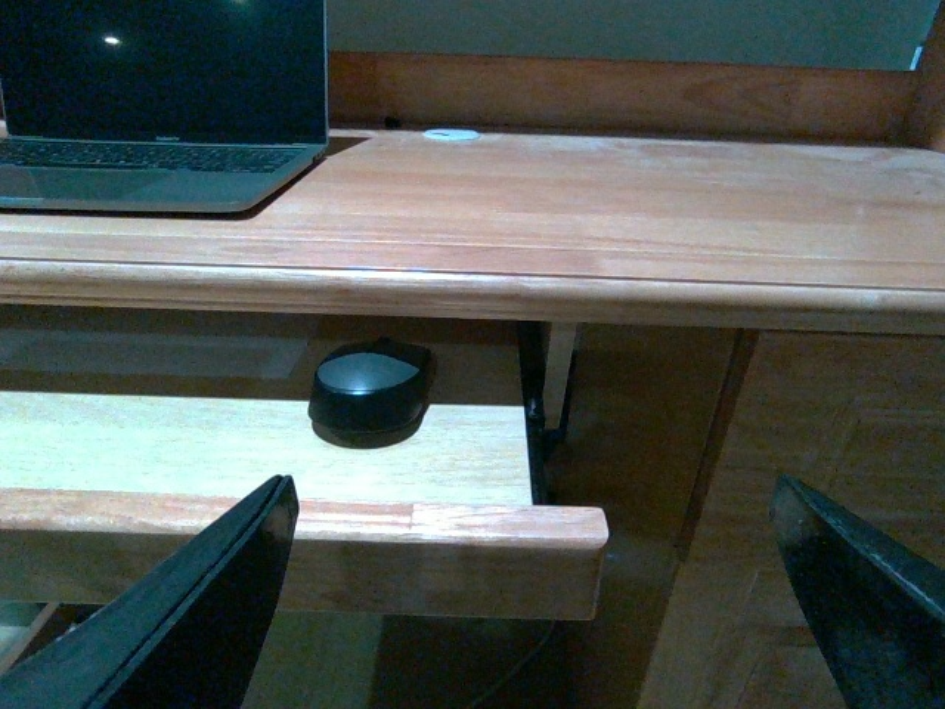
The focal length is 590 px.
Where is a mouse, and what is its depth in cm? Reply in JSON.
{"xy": [369, 399], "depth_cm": 29.5}
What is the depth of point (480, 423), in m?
0.32
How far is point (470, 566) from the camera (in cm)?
22.7
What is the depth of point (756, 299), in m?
0.30
